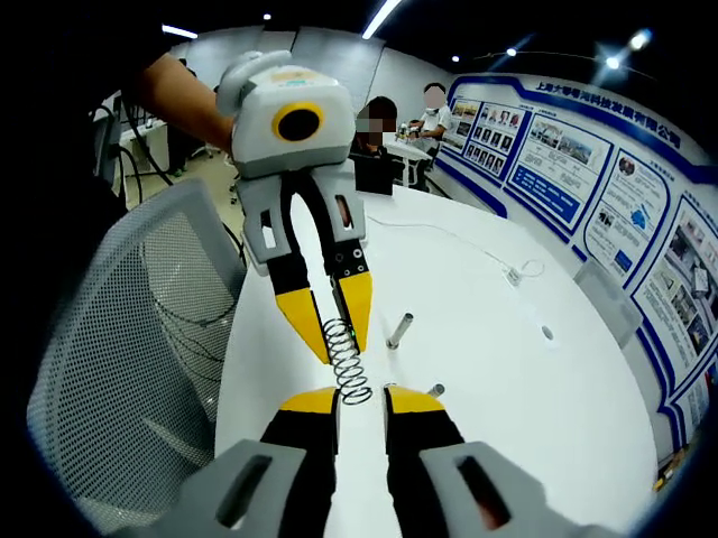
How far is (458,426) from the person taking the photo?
22.4 cm

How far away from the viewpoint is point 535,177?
1.94m

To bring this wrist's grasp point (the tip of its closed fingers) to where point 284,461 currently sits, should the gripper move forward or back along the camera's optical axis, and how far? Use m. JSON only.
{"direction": "back", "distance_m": 0.074}

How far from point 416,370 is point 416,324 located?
78mm

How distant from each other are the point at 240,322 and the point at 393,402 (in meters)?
0.24

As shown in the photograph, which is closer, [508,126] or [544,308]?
[544,308]

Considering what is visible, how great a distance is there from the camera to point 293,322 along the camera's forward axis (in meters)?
0.13

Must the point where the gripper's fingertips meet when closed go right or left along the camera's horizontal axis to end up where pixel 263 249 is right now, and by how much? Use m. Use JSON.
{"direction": "left", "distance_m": 0.064}

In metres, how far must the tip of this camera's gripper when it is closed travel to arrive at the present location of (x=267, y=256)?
0.10

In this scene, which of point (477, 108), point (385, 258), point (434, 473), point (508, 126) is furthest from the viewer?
point (477, 108)

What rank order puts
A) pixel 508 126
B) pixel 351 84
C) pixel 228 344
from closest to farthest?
pixel 228 344
pixel 508 126
pixel 351 84

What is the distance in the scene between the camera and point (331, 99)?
9.7 centimetres

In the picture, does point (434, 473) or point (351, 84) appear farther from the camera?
point (351, 84)

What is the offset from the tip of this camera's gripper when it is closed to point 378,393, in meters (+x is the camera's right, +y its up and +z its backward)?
(0.013, -0.069, -0.116)

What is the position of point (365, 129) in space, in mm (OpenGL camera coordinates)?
(10, 720, -988)

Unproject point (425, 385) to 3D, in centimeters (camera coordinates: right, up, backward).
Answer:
(7.7, -13.3, -26.3)

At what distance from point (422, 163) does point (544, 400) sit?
2.72m

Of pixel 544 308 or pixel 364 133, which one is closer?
pixel 544 308

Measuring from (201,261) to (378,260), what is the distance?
30.1 centimetres

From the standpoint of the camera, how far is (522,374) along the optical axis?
302 mm

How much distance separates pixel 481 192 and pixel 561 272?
8.661 ft

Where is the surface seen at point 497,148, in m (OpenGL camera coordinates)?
(1.834, 1.762, -2.491)

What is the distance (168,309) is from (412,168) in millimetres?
2586

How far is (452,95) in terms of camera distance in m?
3.36

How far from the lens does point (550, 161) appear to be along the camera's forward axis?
5.550ft

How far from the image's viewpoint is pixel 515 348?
346mm

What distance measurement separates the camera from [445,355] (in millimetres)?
304
